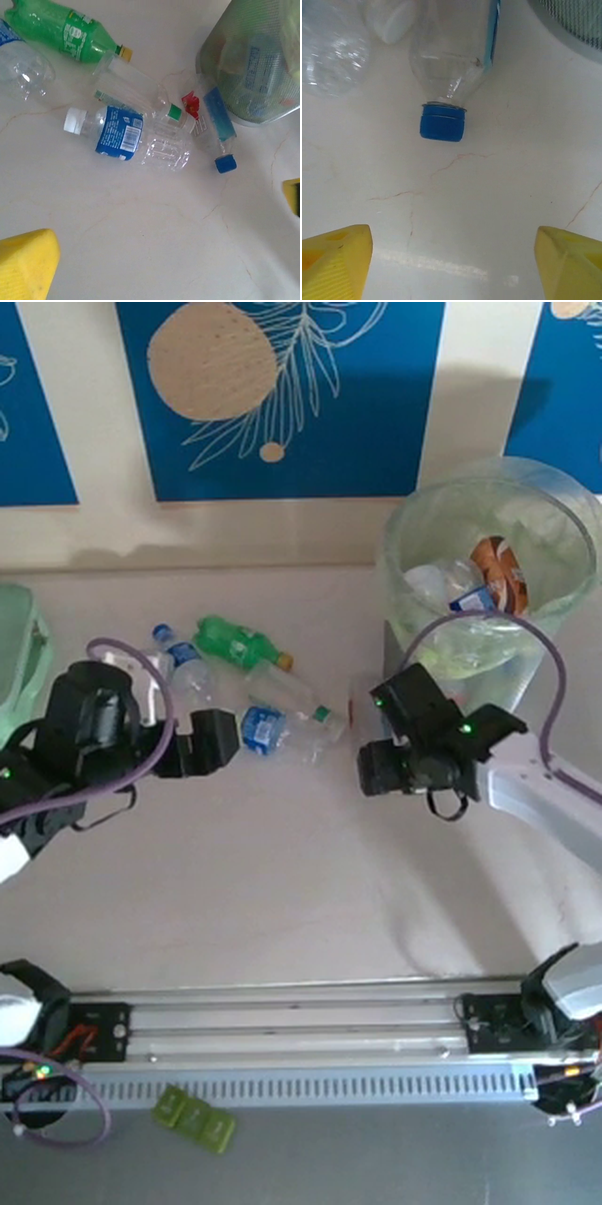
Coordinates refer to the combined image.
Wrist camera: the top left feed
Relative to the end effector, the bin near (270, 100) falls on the right.
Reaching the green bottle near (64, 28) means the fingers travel 14.8 cm left, 7.7 cm up and 28.0 cm forward.
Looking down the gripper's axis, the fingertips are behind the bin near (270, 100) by 32.7 cm.
